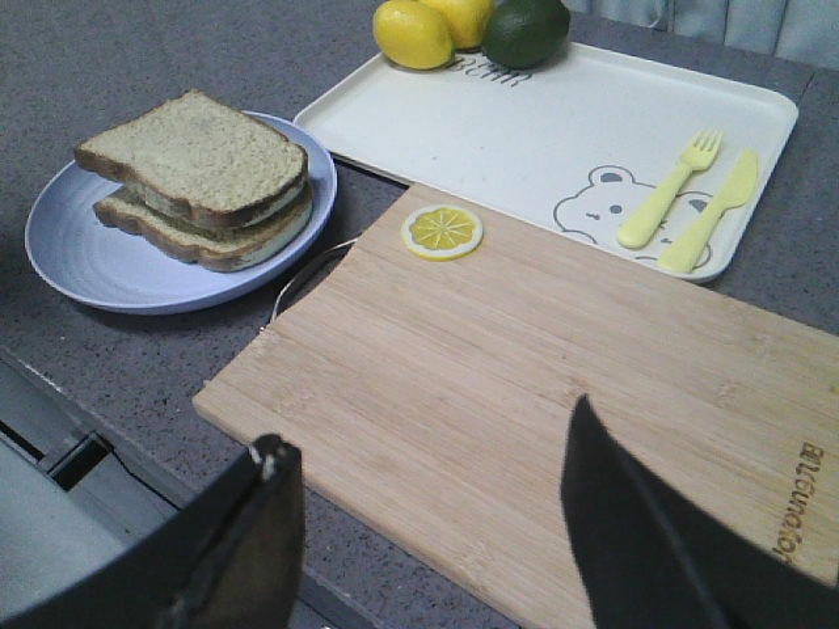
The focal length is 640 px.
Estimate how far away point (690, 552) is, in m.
0.073
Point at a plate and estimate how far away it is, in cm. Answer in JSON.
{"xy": [106, 267], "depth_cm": 47.3}
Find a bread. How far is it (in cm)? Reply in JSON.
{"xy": [202, 163], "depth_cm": 46.4}
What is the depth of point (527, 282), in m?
0.429
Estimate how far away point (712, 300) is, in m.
0.411
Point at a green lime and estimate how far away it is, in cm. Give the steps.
Position in the image: (526, 32)
Edge pixels: (485, 34), (566, 34)
Apparent size = 566 - 485 = 81 px
Physical size ≈ 7.6 cm
Depth = focal length * physical size / apparent size = 640 * 7.6 / 81 = 60.0 cm
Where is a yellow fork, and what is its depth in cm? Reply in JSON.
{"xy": [698, 156], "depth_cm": 52.4}
